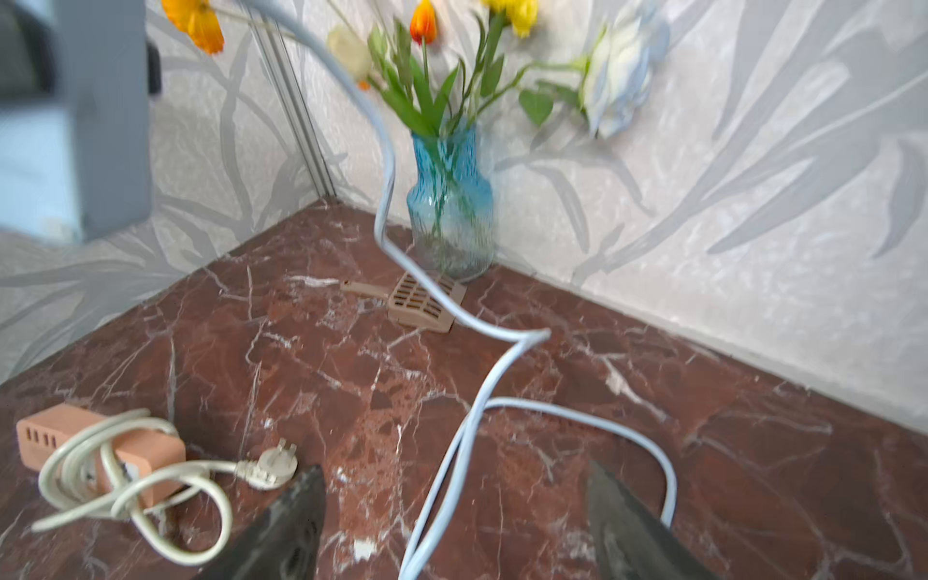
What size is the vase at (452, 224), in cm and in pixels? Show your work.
Actual size ≈ 18.8 cm
Opposite edges: (442, 138), (459, 281)
Apparent size = sqrt((459 - 442)^2 + (281 - 138)^2) = 144 px
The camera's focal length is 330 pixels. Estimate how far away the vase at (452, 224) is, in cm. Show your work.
Distance = focal length * actual size / apparent size = 330 * 18.8 / 144 = 43.1 cm
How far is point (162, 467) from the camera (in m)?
0.294
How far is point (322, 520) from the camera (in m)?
0.094
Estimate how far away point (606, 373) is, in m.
0.373
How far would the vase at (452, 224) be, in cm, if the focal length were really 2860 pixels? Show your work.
Distance = focal length * actual size / apparent size = 2860 * 18.8 / 144 = 373.4 cm
